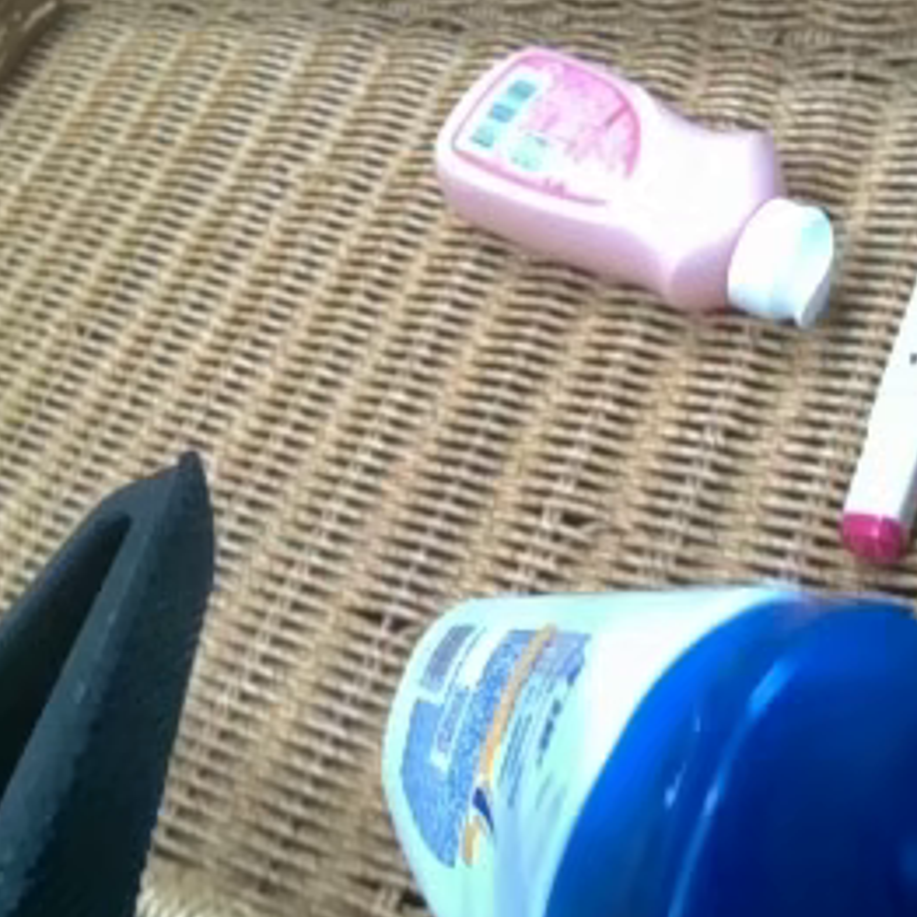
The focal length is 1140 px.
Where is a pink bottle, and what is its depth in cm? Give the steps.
Location: (621, 204)
Opposite edges: (608, 275), (673, 113)
Size in the image = sqrt((673 - 608)^2 + (275 - 113)^2) = 175 px
True size: about 4.3 cm
Depth = focal length * true size / size in the image = 1140 * 4.3 / 175 = 28.0 cm
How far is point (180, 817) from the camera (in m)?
0.277
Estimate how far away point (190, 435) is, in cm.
33.4
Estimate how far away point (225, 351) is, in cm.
34.6
